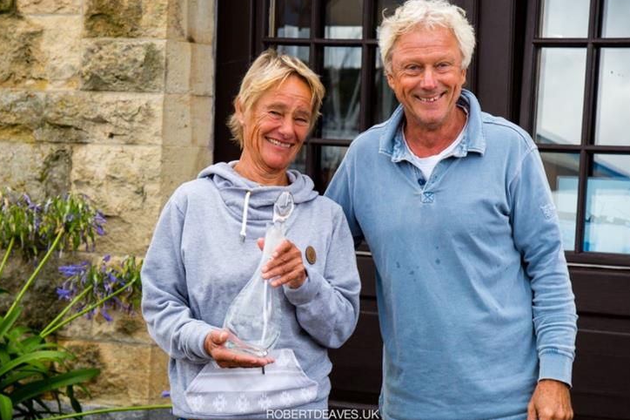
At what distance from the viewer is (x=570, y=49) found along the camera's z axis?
8.48 m

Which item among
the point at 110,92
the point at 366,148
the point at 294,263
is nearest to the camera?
the point at 294,263

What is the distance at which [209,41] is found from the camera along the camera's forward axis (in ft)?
29.5

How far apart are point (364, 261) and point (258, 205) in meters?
3.69

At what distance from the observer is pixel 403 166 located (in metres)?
5.45

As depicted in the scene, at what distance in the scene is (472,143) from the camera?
5.27 meters

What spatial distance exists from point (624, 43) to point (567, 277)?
3048mm

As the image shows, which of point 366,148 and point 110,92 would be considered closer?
point 366,148

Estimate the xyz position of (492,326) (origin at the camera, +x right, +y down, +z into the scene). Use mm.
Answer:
(440, 287, 5201)

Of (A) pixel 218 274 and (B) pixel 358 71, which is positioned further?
(B) pixel 358 71

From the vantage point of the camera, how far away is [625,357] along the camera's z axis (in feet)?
26.6

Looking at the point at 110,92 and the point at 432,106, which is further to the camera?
the point at 110,92

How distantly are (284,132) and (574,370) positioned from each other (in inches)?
131

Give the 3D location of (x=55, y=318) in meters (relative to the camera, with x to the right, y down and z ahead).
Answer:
(-1.08, 0.45, 8.75)

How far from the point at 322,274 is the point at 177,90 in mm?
3667

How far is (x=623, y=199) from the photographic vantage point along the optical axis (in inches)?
328

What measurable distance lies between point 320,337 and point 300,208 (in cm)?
34

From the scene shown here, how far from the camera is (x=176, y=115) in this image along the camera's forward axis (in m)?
8.66

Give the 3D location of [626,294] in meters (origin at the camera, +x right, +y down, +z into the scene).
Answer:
(1.20, 0.32, 8.07)

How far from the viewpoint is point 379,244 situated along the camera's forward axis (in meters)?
5.41

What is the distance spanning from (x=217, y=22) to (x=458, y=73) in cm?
387

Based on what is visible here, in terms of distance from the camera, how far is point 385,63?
554cm

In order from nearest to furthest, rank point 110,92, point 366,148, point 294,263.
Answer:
point 294,263
point 366,148
point 110,92
